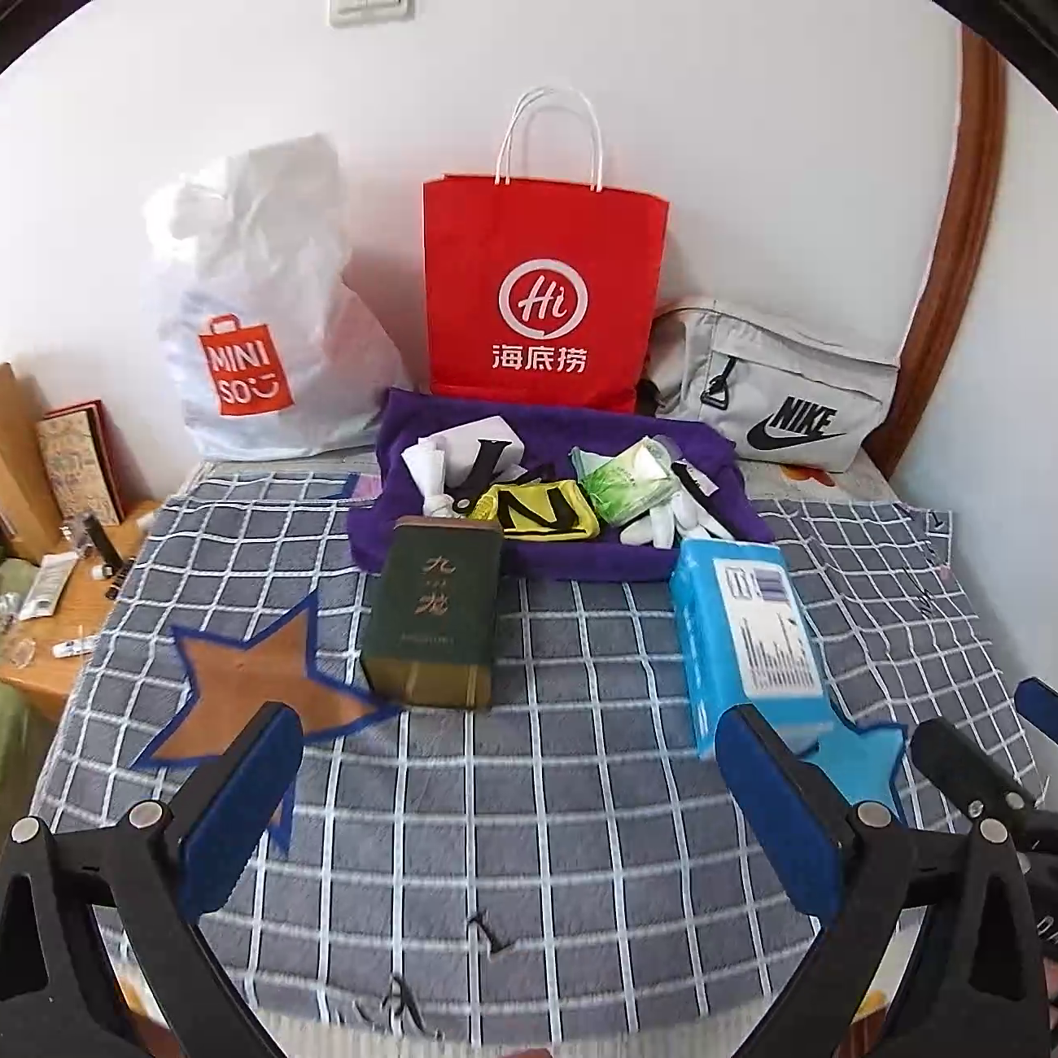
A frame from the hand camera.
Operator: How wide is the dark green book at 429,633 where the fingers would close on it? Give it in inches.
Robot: ~3.0 in
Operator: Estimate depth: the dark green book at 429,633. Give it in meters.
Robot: ~0.290 m
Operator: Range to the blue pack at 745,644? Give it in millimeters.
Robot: ~302 mm
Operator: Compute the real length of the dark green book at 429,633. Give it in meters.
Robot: ~0.129 m
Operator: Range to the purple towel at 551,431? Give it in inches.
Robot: ~20.5 in
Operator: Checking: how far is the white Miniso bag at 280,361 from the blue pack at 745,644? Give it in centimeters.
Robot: ~43.1 cm
